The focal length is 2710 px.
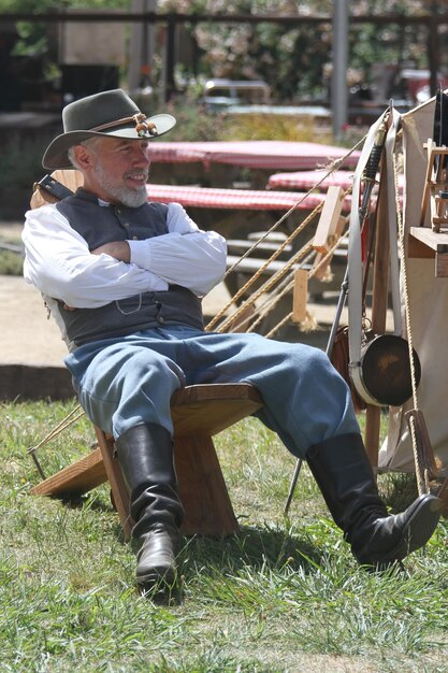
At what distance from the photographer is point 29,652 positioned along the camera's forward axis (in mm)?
6426

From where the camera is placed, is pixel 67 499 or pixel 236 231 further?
pixel 236 231

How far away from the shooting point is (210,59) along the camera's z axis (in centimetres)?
4175

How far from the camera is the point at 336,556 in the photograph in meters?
7.91

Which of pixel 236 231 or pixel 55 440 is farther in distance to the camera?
pixel 236 231

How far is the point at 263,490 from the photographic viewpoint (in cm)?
965

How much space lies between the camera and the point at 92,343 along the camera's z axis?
834 cm

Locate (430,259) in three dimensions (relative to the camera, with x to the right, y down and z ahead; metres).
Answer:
(0.71, -0.27, 9.35)

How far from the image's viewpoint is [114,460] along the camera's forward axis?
8211 mm

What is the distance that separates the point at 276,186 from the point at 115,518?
6.50m

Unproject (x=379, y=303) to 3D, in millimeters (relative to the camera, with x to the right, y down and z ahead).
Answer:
(526, -111, 9133)

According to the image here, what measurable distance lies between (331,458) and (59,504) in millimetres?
1662

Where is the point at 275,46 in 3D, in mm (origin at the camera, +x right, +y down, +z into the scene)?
(795, -4465, 41719)

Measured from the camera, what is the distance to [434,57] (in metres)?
28.6

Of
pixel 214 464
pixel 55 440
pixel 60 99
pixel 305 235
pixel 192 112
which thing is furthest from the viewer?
pixel 60 99

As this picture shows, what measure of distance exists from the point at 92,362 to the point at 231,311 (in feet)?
25.6

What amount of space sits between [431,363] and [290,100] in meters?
28.1

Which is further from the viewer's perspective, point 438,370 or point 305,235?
point 305,235

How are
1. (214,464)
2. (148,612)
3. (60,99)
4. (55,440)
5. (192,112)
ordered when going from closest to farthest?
(148,612)
(214,464)
(55,440)
(192,112)
(60,99)

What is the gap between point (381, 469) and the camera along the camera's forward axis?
31.0ft

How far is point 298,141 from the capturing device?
22.4 metres

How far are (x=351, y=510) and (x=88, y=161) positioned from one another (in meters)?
1.88

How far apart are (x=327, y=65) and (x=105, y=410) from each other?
110 feet
